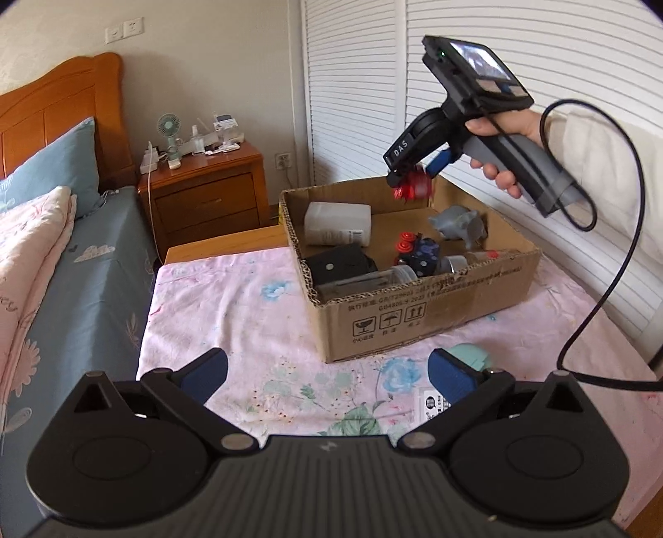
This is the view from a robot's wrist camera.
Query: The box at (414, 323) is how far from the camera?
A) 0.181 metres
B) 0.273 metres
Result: B
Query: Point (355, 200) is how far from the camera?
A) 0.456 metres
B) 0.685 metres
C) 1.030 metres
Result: A
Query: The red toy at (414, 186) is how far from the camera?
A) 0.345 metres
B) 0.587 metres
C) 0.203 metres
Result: A
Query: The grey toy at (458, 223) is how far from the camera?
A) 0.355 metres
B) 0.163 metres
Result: A
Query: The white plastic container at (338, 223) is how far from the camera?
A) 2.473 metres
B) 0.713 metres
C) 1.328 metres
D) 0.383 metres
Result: D
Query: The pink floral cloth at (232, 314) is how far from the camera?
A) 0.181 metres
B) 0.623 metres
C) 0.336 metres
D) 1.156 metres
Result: C
